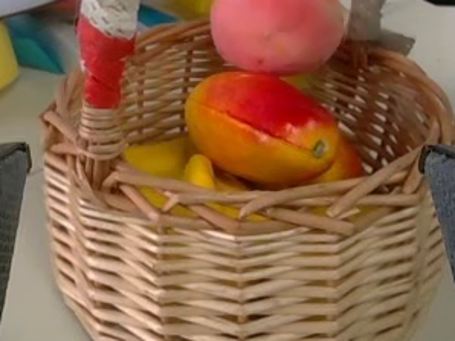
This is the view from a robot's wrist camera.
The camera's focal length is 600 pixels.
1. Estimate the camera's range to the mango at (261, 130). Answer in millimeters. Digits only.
272
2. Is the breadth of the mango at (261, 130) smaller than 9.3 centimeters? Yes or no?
Yes
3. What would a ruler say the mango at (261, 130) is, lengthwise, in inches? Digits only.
3.0
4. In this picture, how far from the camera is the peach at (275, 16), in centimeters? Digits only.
29.4
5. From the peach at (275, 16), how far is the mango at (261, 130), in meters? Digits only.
0.061
